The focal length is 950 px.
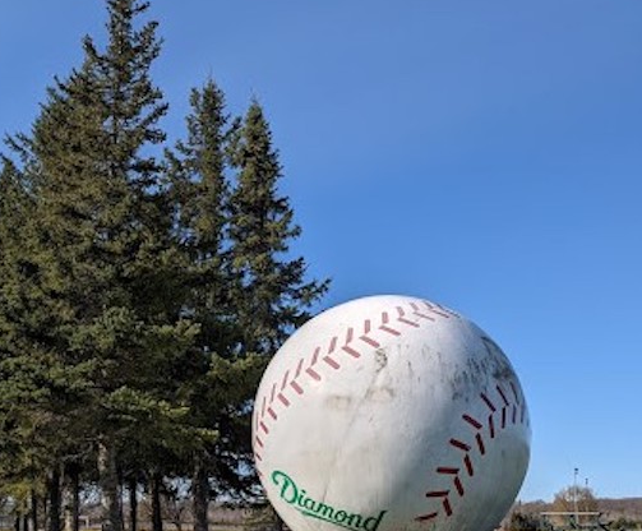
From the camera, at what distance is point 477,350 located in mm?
16442

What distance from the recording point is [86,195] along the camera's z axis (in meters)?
24.3

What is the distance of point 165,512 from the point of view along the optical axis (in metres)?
70.5

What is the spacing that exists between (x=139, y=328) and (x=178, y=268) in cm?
278

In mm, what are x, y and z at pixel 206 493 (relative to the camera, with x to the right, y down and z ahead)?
(-3831, 7602, 31322)

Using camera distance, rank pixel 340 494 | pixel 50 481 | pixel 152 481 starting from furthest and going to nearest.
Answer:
pixel 152 481
pixel 50 481
pixel 340 494

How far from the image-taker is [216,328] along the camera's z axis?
2825 centimetres

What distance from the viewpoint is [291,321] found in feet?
106

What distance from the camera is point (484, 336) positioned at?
17.1 m

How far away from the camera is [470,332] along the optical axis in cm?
1682

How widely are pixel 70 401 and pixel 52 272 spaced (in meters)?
3.25

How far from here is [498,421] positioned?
15.9m

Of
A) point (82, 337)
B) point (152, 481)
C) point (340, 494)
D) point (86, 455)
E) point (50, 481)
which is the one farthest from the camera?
point (152, 481)

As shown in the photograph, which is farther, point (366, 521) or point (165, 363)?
point (165, 363)

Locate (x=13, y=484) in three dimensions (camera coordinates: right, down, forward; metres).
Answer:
(-9.34, 6.65, 28.27)

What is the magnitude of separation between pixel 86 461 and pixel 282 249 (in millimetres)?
9539

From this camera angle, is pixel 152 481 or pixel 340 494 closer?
pixel 340 494

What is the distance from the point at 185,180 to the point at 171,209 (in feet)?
26.4

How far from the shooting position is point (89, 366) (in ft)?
70.6

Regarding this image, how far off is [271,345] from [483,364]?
1611 centimetres

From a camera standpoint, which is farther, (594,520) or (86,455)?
(594,520)

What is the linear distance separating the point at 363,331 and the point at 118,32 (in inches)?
563

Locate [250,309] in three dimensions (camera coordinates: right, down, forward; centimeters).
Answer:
(-238, 150, 3201)
